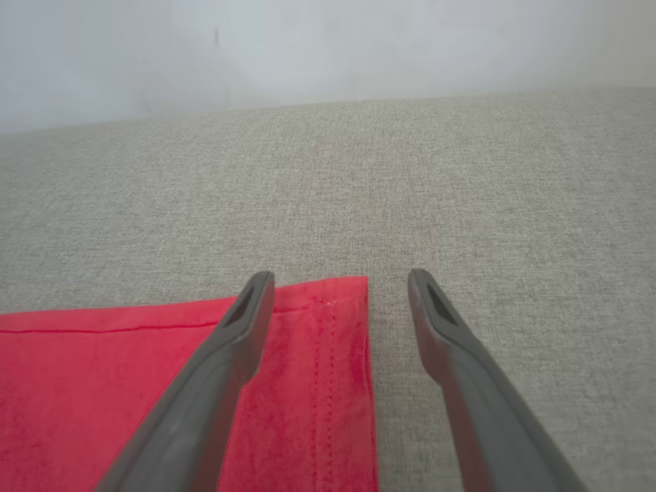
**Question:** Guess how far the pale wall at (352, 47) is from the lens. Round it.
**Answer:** Close to 0.35 meters.

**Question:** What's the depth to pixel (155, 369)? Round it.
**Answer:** Approximately 0.13 meters.

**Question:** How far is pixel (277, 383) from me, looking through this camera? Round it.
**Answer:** About 0.12 meters.

